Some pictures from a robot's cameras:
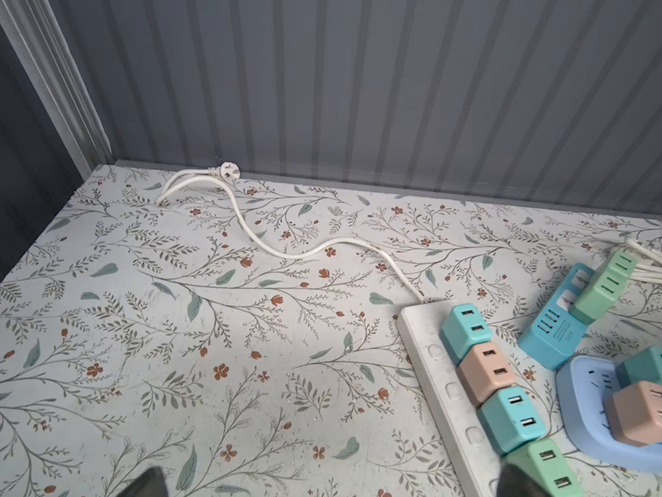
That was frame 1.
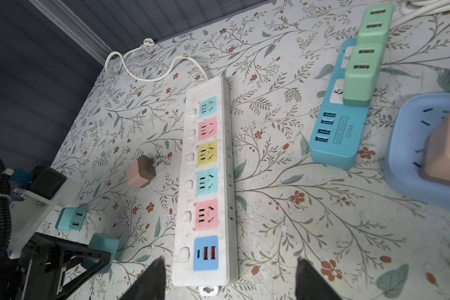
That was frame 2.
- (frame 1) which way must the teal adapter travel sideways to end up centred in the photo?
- Left
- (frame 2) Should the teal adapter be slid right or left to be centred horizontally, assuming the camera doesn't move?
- Right
